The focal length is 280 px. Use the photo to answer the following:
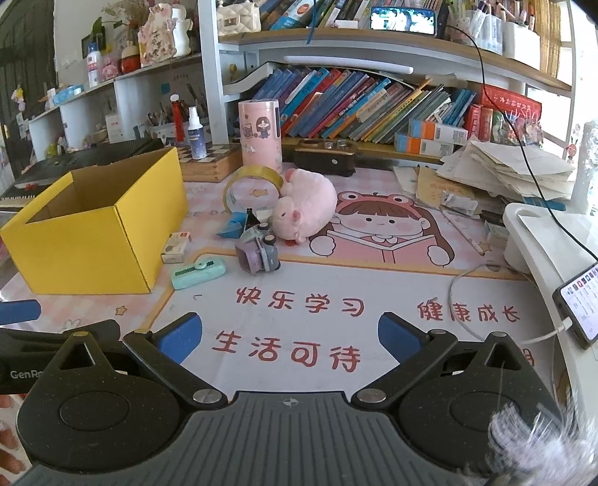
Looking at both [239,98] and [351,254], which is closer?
[351,254]

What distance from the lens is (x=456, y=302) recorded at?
26.8cm

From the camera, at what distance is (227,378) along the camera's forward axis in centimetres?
21.5

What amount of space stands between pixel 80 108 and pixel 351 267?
4.205 feet

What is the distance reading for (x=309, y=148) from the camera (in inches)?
21.91

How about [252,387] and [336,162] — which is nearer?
[252,387]

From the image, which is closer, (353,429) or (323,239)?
(353,429)

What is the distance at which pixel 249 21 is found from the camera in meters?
0.48

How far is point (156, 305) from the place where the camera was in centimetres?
28.4

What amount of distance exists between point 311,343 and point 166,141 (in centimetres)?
81.8

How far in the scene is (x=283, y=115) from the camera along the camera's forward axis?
26.28 inches

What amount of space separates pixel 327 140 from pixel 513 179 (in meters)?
0.41

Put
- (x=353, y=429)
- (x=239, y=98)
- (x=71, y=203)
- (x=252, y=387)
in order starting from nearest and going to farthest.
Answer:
1. (x=353, y=429)
2. (x=252, y=387)
3. (x=71, y=203)
4. (x=239, y=98)

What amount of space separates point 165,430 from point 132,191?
0.28 meters

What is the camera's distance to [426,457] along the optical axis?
36 millimetres

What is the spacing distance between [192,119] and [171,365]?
567mm

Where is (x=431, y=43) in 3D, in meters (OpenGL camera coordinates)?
(0.301, 0.434, -0.414)

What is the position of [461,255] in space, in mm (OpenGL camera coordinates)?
(238, -9, -334)

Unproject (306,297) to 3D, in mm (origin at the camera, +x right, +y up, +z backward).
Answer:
(18, -51, -291)

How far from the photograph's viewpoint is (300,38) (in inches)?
20.27

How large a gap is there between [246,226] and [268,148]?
24.1 cm

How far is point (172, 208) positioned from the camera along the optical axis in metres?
0.39

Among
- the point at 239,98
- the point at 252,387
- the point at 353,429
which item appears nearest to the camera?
the point at 353,429
